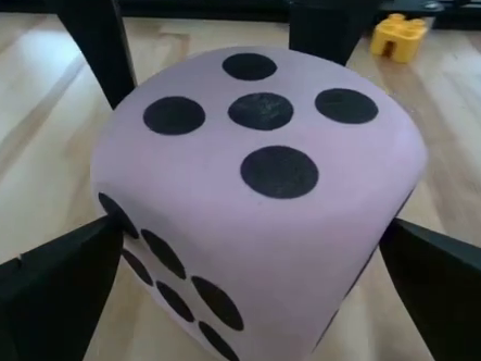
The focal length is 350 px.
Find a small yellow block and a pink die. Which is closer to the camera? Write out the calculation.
Small yellow block: at (400, 33), depth ≈ 26.6 cm
Pink die: at (260, 157), depth ≈ 7.7 cm
Comparison: 7.7 < 26.6
Closer: pink die
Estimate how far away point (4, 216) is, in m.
0.167
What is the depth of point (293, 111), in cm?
8.5
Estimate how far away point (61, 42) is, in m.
0.295
